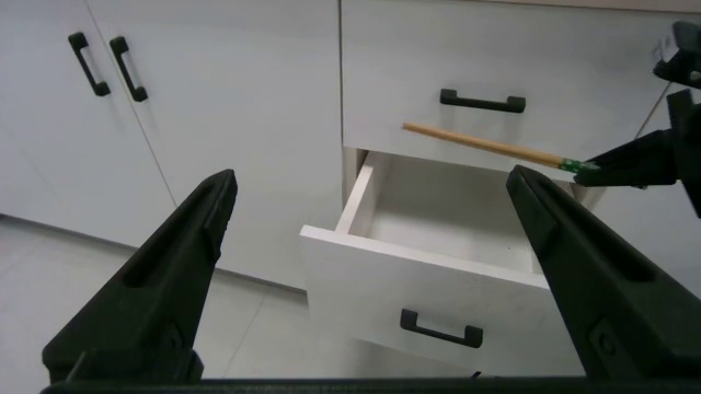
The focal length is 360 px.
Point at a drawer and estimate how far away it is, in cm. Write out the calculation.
Location: (563, 58)
Endpoints: (343, 76), (659, 96)
Size in the image = sqrt((659 - 343)**2 + (96 - 76)**2) = 317 px
True size ~ 36.5 cm
Distance = focal length * true size / size in the image = 360 * 36.5 / 317 = 41.5 cm
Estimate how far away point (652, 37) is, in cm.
36.1
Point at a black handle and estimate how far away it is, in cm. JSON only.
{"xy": [471, 340], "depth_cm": 43.4}
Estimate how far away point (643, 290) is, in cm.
7.6
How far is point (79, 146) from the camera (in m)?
0.721
